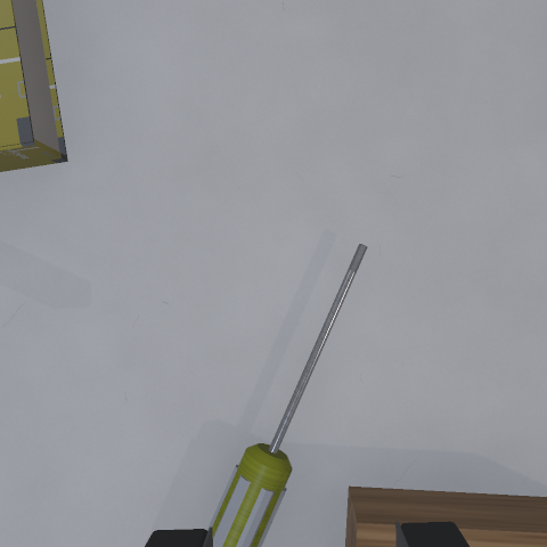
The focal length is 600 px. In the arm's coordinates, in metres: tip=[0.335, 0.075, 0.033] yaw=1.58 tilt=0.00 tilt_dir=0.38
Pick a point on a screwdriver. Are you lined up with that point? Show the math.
Screwdriver: at (266, 462)
Going straight down, the gripper lands at: (301, 434)
Gap right in the picture ≈ -0.012 m
Gap up in the picture ≈ -0.004 m
Picture right, in the arm's axes = (cos(yaw), sin(yaw)) = (cos(1.58), sin(1.58)) = (-0.009, 1.000)
Picture up, in the arm's axes = (-sin(yaw), cos(yaw)) = (-1.000, -0.009)
Move = gap right × picture right + gap up × picture up = -0.012 × (-0.009, 1.000) + (-0.004) × (-1.000, -0.009) = (0.004, -0.012) m
Target = tip + move = (0.335, 0.075) + (0.004, -0.012) = (0.339, 0.063) m
Distance to move = √(0.004² + (-0.012)²) = 0.013 m
Lined up (within 0.02 m)? 0.013 < 0.02, so yes
